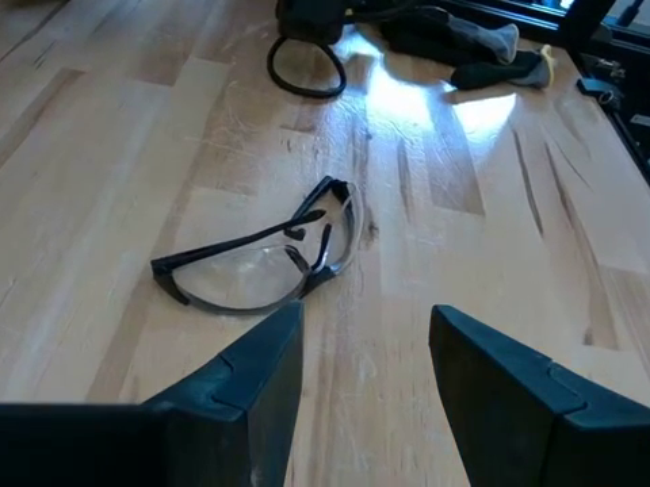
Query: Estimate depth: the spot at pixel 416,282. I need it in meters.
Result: Around 0.288 m.
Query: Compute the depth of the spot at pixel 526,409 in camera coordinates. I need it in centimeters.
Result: Looks like 6.2 cm.
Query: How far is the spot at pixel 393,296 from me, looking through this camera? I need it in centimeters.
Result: 27.6 cm or so.
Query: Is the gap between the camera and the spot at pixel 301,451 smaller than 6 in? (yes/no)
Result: no
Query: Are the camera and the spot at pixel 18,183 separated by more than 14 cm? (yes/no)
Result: yes
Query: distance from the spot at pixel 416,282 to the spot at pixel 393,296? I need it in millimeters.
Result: Roughly 22 mm.
